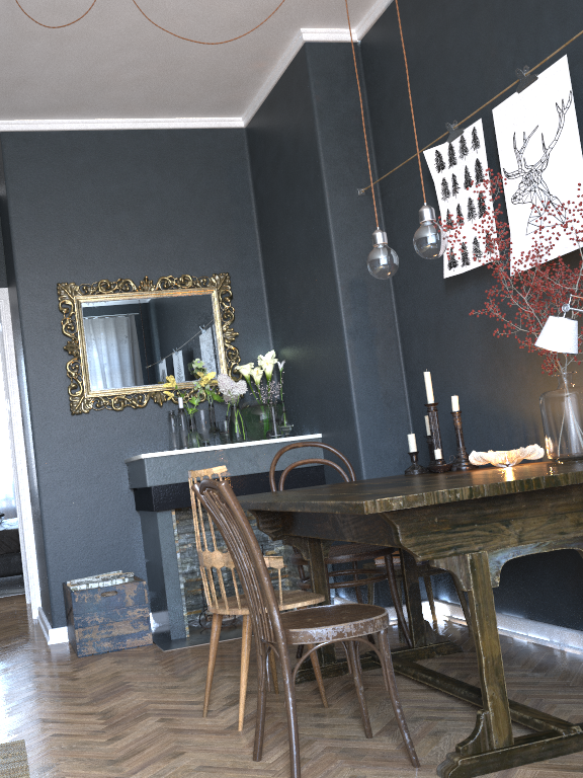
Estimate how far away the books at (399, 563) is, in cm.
415.3
